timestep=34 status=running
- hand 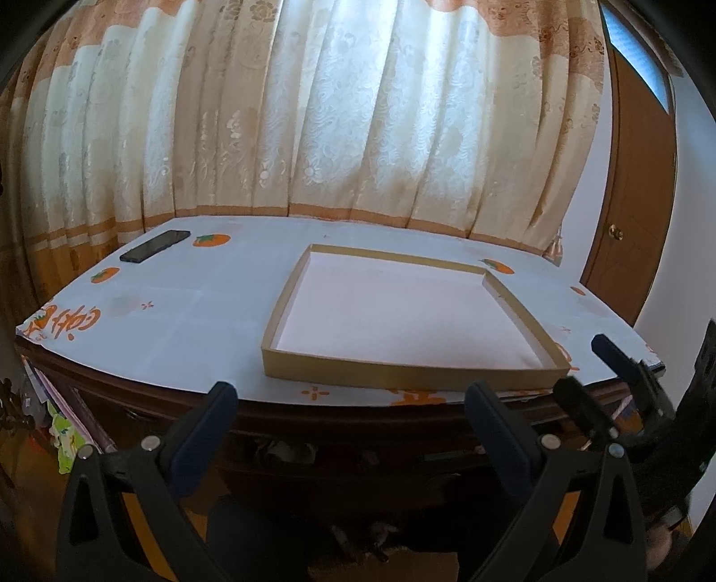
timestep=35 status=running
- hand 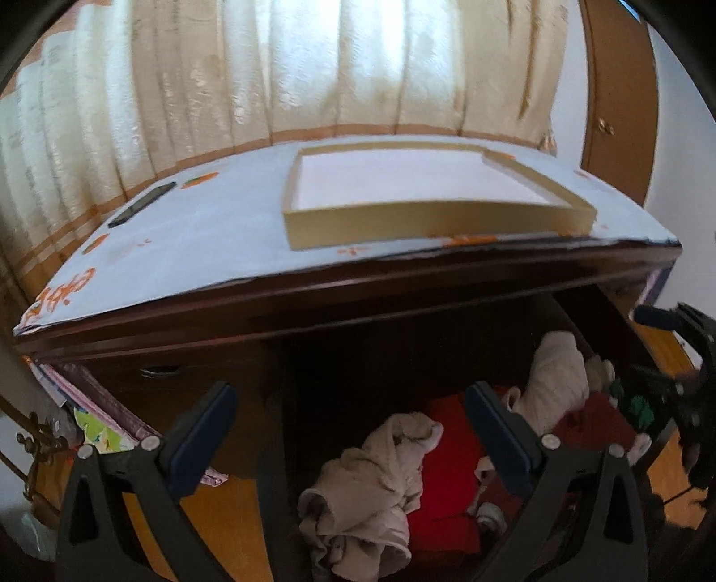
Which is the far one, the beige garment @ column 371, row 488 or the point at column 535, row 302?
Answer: point at column 535, row 302
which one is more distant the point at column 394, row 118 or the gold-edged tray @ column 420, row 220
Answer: point at column 394, row 118
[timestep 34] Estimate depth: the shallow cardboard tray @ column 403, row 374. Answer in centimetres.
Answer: 20.5
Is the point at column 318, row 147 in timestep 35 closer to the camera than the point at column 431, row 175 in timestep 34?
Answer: yes
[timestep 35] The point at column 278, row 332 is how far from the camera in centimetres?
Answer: 20.0
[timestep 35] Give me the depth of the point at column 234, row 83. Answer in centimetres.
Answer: 42.6
